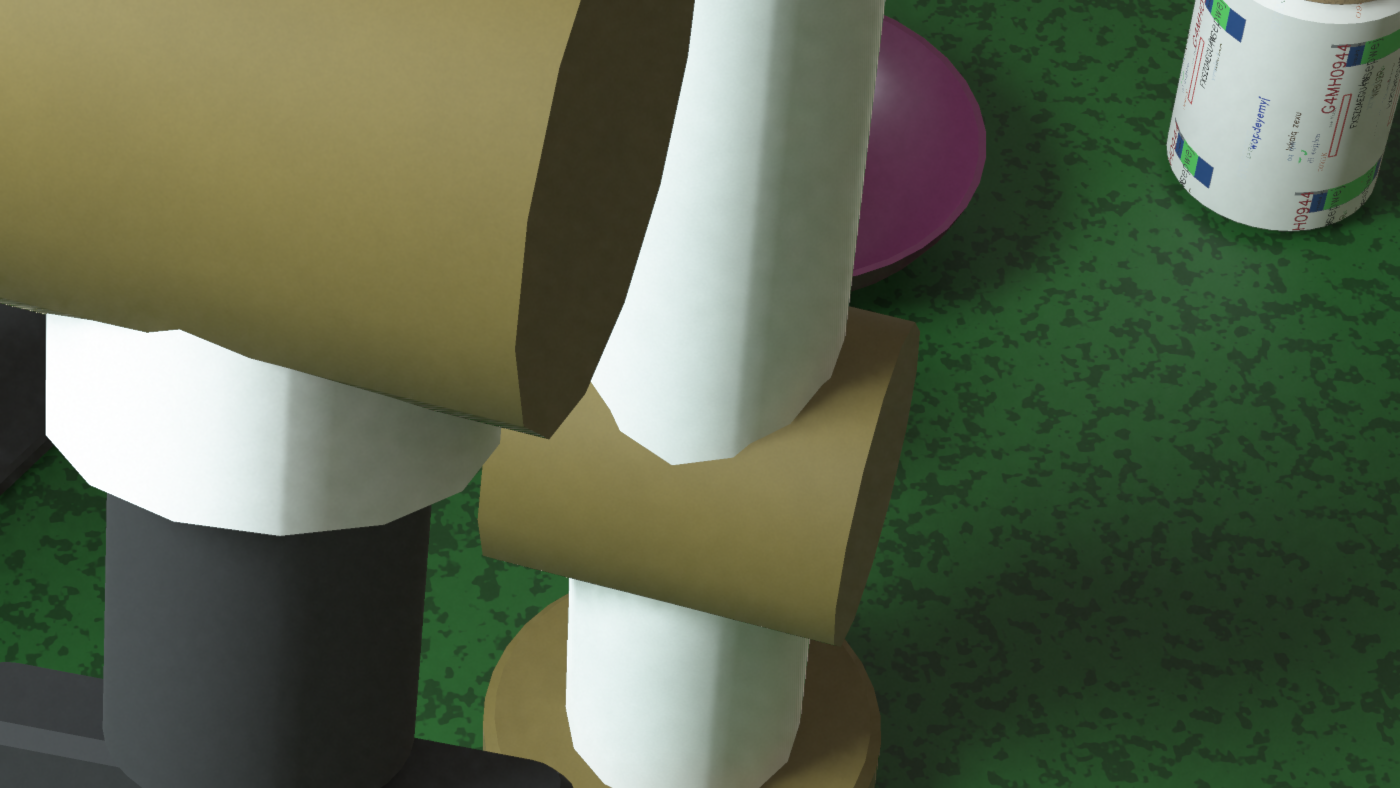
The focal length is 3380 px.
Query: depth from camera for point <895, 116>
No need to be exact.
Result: 141 cm, roughly.
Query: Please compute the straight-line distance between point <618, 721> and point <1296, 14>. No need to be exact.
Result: My estimate is 41 cm.
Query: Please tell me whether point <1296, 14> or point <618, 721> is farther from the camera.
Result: Point <1296, 14> is deeper.
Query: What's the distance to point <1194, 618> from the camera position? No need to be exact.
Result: Depth: 126 cm.
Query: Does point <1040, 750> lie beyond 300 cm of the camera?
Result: no
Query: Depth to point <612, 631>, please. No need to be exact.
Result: 109 cm.
